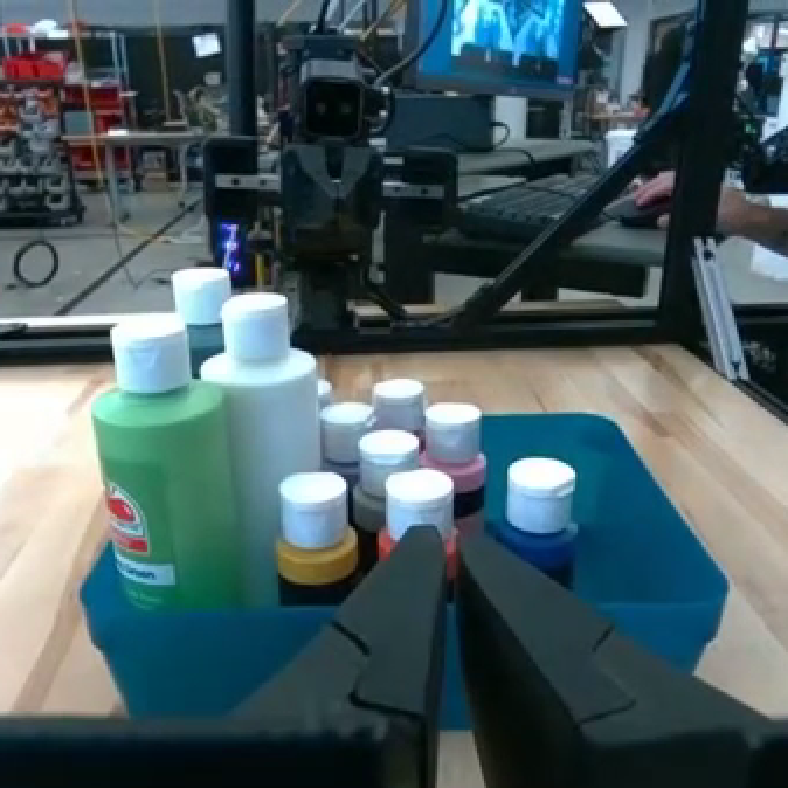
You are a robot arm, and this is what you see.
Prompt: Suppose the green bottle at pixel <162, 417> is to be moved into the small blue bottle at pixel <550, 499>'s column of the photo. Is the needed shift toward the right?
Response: Yes

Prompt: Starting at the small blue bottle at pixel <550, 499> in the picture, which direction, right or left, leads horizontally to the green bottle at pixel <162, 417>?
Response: Left

